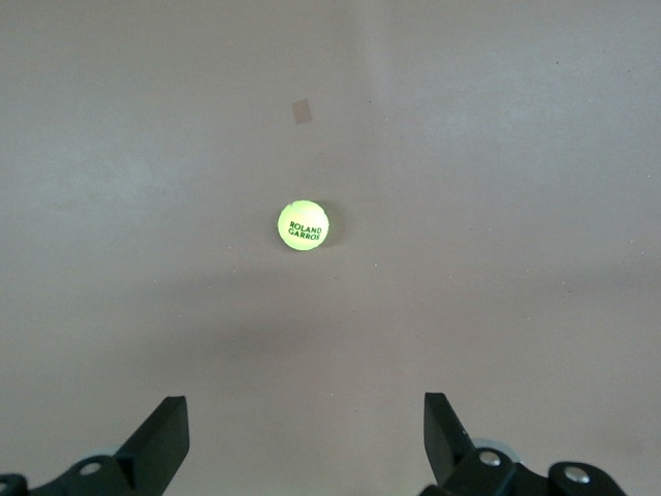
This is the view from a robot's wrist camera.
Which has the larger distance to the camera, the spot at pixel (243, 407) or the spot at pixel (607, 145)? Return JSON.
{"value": "spot at pixel (243, 407)"}
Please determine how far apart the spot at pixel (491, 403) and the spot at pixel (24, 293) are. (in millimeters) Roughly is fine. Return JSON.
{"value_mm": 755}
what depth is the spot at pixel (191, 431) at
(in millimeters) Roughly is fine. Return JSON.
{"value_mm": 656}
